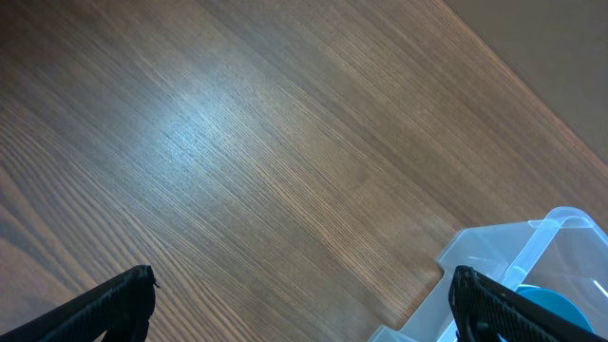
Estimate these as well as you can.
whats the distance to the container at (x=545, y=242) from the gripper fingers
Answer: approximately 26.5 centimeters
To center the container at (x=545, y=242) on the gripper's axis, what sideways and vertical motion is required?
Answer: right: 20.6 centimeters and down: 9.6 centimeters
